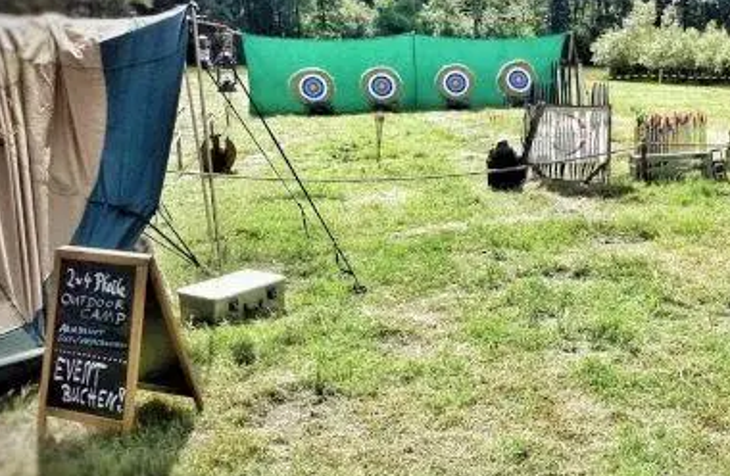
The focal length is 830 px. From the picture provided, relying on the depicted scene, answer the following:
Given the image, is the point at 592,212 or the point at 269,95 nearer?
the point at 592,212

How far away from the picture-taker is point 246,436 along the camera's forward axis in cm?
429

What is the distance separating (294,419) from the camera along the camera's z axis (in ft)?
15.1

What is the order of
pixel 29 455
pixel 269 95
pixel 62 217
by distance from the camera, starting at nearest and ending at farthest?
pixel 29 455 < pixel 62 217 < pixel 269 95

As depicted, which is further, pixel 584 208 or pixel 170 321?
pixel 584 208

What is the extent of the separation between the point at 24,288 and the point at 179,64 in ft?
6.39

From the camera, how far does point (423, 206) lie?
9768 millimetres

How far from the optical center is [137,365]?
420 cm

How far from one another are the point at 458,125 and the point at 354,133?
244 cm

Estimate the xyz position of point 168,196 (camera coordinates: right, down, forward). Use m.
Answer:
(-2.43, -0.52, 10.56)

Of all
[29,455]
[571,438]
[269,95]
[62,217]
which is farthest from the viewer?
[269,95]

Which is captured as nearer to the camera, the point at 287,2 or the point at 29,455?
the point at 29,455

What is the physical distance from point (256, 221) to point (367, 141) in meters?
6.28

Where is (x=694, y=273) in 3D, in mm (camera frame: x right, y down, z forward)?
(2792, 305, 6806)

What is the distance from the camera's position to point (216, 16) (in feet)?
19.2

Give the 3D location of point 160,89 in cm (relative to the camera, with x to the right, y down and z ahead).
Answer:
(-142, -104, 589)

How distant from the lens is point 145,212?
6073mm

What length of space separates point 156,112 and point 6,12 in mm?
4206

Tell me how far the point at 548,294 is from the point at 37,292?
3622 mm

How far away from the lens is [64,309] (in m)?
4.37

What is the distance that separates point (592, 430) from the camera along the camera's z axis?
166 inches

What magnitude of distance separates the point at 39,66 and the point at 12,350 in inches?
65.9

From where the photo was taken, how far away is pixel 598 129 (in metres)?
10.6
